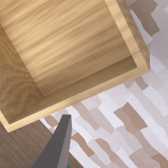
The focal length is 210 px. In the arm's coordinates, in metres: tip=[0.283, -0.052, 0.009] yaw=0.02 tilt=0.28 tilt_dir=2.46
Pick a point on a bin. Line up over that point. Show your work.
Bin: at (51, 49)
Going straight down, the gripper lands at: (131, 84)
Error right in the picture ~ -0.079 m
Error up in the picture ~ 0.031 m
Picture right, in the arm's axes = (cos(yaw), sin(yaw)) = (cos(0.02), sin(0.02)) = (1.000, 0.020)
Picture up, in the arm's axes = (-sin(yaw), cos(yaw)) = (-0.020, 1.000)
Move = error right * picture right + error up * picture up = -0.079 * (1.000, 0.020) + 0.031 * (-0.020, 1.000) = (-0.080, 0.029) m
New position = tip + move = (0.283, -0.052) + (-0.080, 0.029) = (0.203, -0.023) m
Distance to move = sqrt((-0.080)**2 + 0.029**2) = 0.085 m
Lined up to begin with (within 0.02 m)? 0.085 >= 0.02, so no
